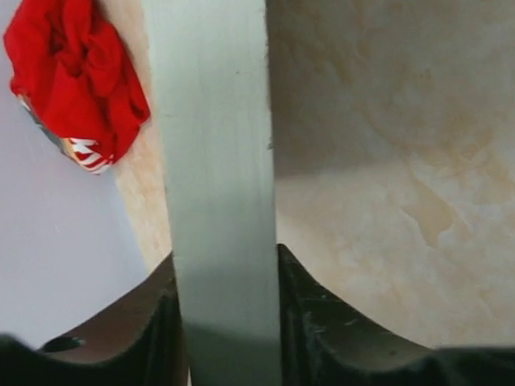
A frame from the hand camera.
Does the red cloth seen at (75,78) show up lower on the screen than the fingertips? no
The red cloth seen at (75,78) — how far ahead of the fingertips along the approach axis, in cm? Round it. about 33 cm
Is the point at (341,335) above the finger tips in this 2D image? no
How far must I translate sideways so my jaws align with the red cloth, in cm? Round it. left 17 cm
